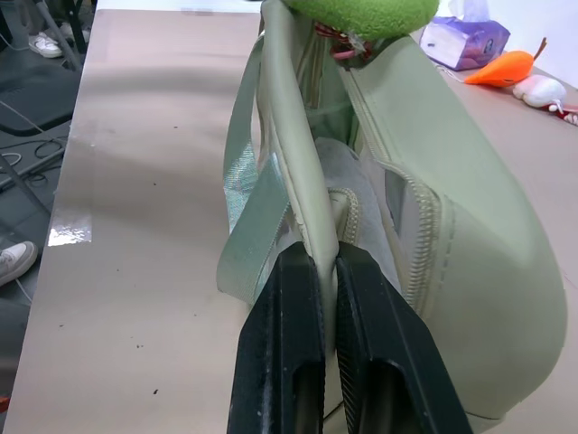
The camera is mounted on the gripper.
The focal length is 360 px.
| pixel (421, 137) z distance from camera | 5 in |
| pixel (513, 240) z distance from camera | 4 in |
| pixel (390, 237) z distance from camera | 4 in |
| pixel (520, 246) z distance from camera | 4 in |
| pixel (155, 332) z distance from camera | 8 in |
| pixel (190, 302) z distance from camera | 9 in |
